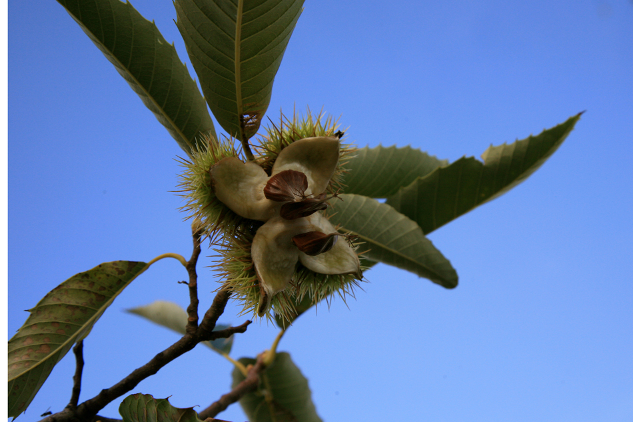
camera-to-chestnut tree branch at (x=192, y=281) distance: 28.1 centimetres
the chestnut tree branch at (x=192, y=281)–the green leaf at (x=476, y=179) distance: 14.4 centimetres
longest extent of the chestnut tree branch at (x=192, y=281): 4.8 centimetres
